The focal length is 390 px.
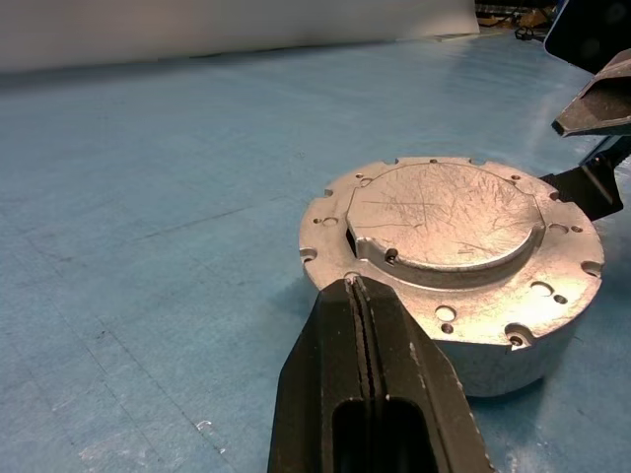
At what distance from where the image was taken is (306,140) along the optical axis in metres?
0.296

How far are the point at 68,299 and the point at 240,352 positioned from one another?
7.1 centimetres

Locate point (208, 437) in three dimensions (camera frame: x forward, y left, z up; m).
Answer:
(0.105, 0.030, -0.054)

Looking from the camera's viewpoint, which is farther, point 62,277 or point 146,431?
point 62,277

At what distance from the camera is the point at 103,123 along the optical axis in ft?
1.001

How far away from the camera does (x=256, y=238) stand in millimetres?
183

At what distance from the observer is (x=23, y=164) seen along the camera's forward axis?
23.5 centimetres

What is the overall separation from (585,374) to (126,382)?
147mm

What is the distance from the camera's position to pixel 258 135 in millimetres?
300

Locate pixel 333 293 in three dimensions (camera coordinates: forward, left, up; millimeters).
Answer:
(89, -4, -12)

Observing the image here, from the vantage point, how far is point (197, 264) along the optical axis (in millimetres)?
166

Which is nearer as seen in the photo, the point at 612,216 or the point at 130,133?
the point at 612,216

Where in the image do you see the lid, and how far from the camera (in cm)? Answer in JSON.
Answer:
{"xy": [447, 212], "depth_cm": 12.8}

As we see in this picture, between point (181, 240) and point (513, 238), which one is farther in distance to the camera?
point (181, 240)

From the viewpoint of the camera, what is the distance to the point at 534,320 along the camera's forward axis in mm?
99

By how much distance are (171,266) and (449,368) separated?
0.423 feet

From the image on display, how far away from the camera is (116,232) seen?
0.598 ft

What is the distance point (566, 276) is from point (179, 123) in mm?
295
